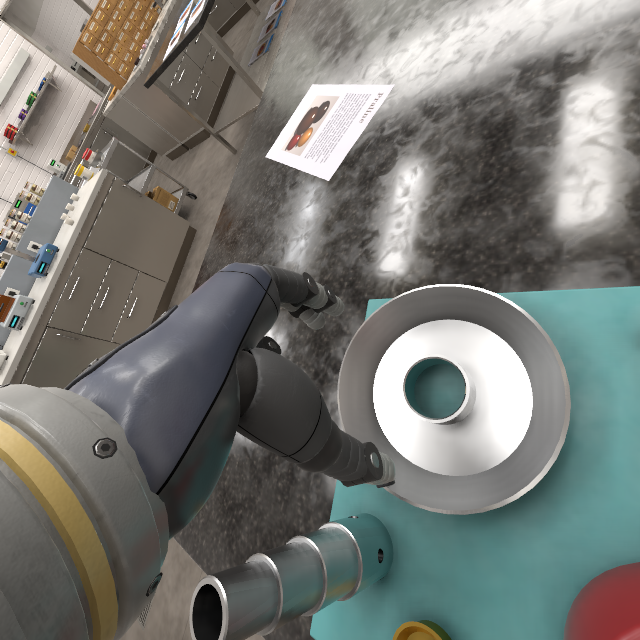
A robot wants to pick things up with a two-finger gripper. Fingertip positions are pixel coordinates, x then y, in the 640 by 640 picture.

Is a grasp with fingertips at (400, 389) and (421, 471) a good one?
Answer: No

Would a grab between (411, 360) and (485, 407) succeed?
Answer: Yes

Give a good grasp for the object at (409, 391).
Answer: [[422, 429], [456, 352]]

